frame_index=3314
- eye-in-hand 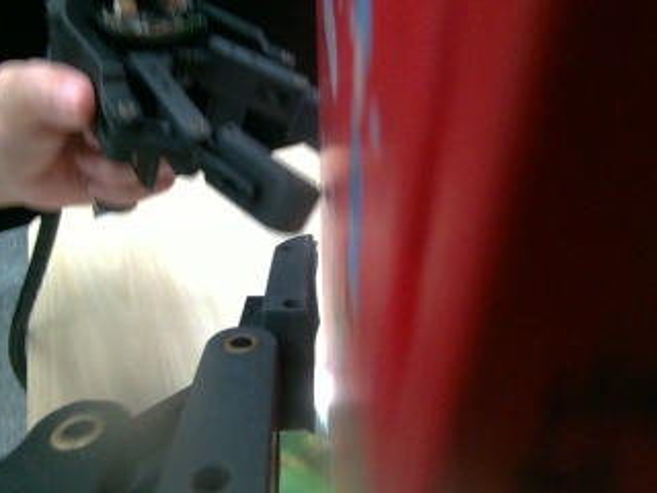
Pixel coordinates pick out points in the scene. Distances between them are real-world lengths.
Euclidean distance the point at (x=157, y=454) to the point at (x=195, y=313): 28 cm
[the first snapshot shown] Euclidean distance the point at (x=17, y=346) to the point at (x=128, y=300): 8 cm
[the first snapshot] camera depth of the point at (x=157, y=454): 6 cm
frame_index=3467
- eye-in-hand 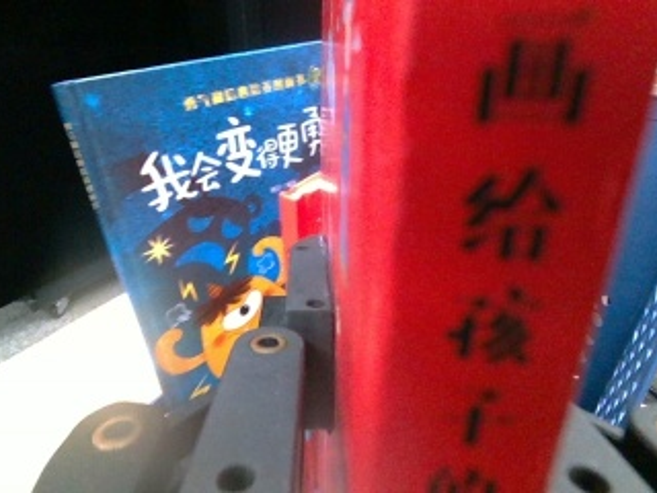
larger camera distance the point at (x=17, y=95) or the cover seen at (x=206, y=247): The point at (x=17, y=95)
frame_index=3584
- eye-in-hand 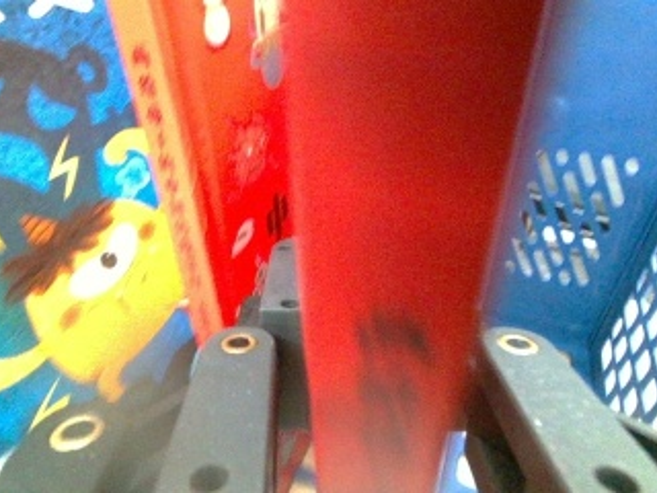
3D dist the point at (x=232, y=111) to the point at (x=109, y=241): 10 cm
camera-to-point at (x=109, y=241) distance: 18 cm
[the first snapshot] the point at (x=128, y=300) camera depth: 34 cm
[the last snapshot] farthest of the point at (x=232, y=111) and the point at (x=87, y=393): The point at (x=87, y=393)
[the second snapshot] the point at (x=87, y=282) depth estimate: 133 cm
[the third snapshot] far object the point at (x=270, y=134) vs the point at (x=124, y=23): The point at (x=270, y=134)
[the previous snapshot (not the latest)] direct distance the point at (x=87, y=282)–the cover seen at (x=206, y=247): 124 cm
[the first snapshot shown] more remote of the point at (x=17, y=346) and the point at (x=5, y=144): The point at (x=17, y=346)
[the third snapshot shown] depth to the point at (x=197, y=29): 10 cm
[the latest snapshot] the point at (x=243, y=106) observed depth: 12 cm
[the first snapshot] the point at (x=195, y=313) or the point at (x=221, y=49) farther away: The point at (x=195, y=313)
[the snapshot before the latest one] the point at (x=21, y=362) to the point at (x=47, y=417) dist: 9 cm
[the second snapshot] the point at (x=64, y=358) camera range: 45 cm
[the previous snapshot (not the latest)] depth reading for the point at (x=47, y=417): 39 cm
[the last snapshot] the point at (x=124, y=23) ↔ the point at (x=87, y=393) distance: 16 cm
